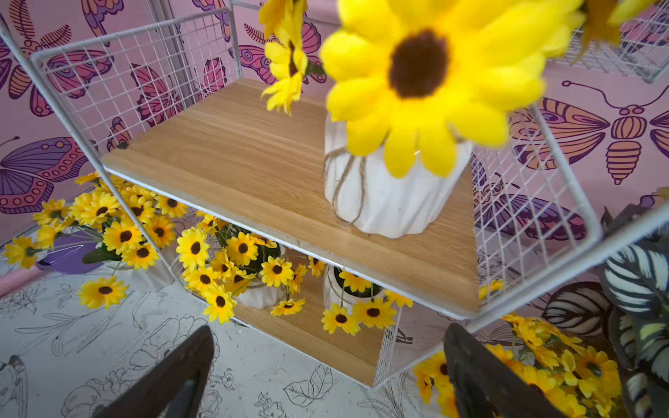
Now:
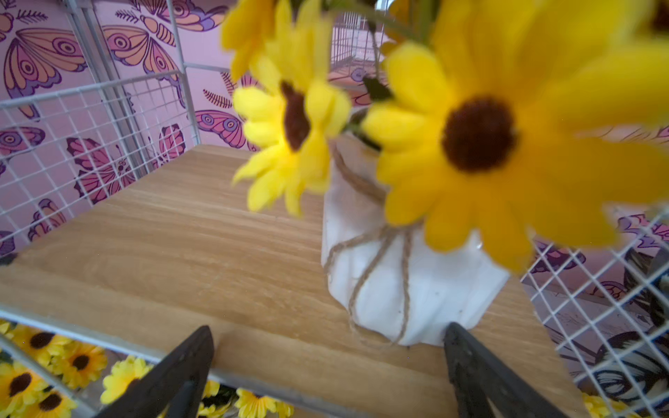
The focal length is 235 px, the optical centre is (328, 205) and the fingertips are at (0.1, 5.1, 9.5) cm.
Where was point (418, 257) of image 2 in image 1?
[371, 164]
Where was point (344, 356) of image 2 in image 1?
[328, 227]
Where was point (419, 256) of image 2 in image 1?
[372, 163]
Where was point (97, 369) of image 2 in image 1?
[169, 239]
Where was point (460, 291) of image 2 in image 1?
[398, 191]
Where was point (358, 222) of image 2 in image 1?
[342, 139]
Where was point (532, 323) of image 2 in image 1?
[466, 233]
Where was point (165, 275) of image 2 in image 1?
[220, 169]
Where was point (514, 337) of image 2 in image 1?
[449, 238]
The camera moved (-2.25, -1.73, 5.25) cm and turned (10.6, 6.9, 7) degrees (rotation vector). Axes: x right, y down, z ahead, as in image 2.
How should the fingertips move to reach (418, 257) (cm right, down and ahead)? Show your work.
Match in image 1: (371, 164)
Lens distortion: small
Corrected for the turn = (371, 164) rotated by (-10.6, -6.9, -7) degrees = (339, 205)
Parallax in x = 339 − 418 = -79 px
Pixels from centre = 339 − 328 = 11 px
Depth = (focal length × move right − pixels from centre × move ahead) / parallax = (235 × (-2.25) − 11 × 5.25) / (-79) = (-528.75 − 57.75) / (-79) = -586.5 / (-79) = 7.4 cm
Right of the camera ≈ 2.8 cm
Down from the camera ≈ 1.5 cm
From the fingertips = (right, down, depth) − fingertips = (2.8, 1.5, 7.4) − (0.1, 5.1, 9.5) = (2.7, -3.6, -2.1) cm
Between the fingers? no
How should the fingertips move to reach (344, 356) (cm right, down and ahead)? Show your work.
Match in image 1: (328, 227)
Lens distortion: small, but non-square pixels can throw off triangulation
Depth ≈ 10.4 cm
Right of the camera ≈ 0.7 cm
Down from the camera ≈ 6.2 cm
From the fingertips = (right, down, depth) − fingertips = (0.7, 6.2, 10.4) − (0.1, 5.1, 9.5) = (0.6, 1.1, 0.9) cm
Between the fingers? maybe
